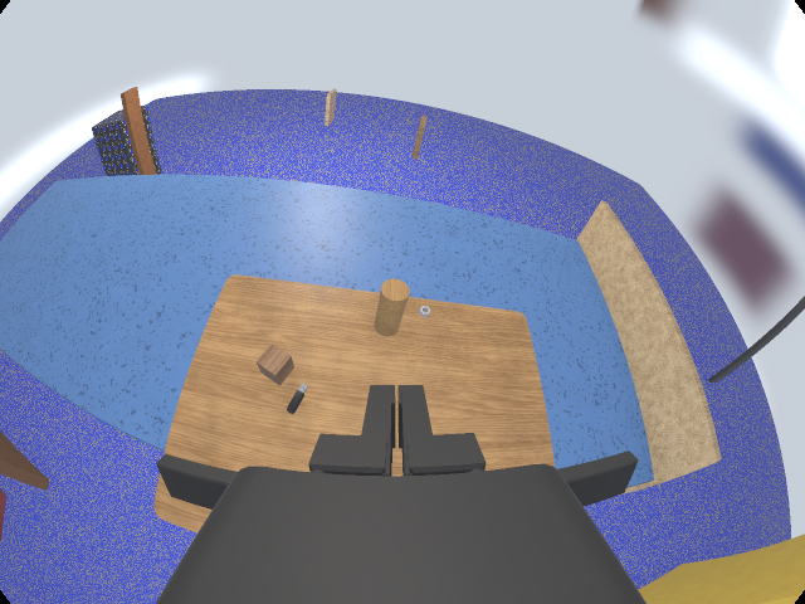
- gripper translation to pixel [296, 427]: 129 mm to the left, 158 mm down, 219 mm forward
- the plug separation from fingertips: 299 mm
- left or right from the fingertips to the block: left
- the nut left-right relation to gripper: right
